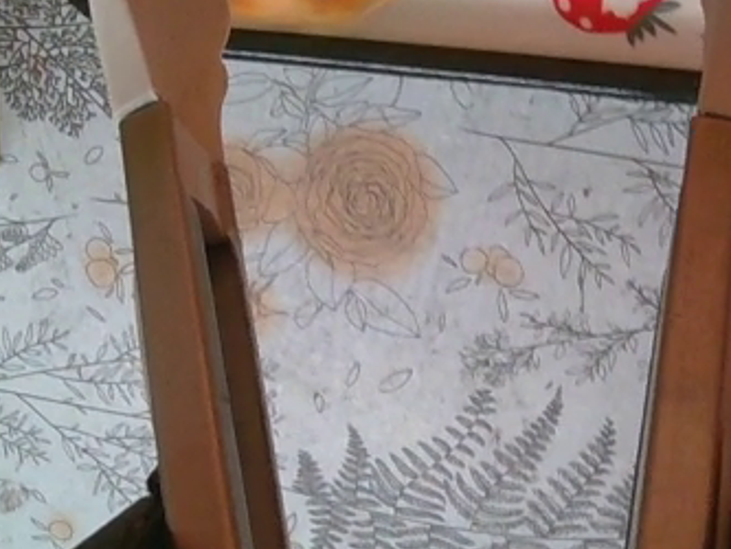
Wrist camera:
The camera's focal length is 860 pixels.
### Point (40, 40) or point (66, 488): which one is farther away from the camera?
Point (66, 488).

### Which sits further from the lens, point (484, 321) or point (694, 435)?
Point (484, 321).

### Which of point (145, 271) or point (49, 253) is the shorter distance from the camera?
Point (145, 271).

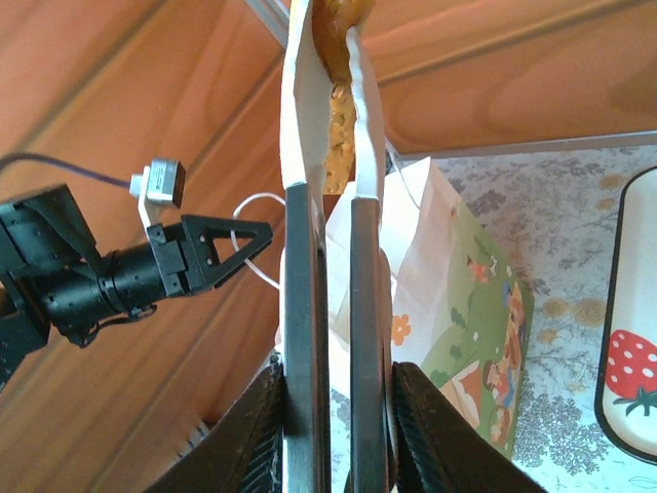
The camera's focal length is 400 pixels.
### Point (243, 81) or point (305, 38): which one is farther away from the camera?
Point (243, 81).

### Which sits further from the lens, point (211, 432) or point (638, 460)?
Point (638, 460).

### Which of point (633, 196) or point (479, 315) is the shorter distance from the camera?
Point (479, 315).

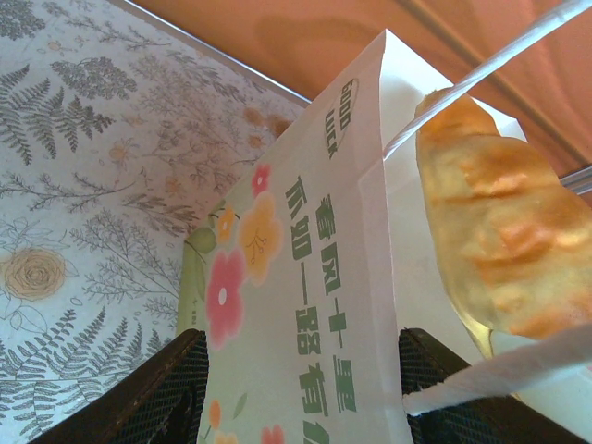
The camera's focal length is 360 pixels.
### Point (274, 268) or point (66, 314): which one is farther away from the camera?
Point (66, 314).

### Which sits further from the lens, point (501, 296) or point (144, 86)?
Point (144, 86).

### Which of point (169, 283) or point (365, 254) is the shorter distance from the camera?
Point (365, 254).

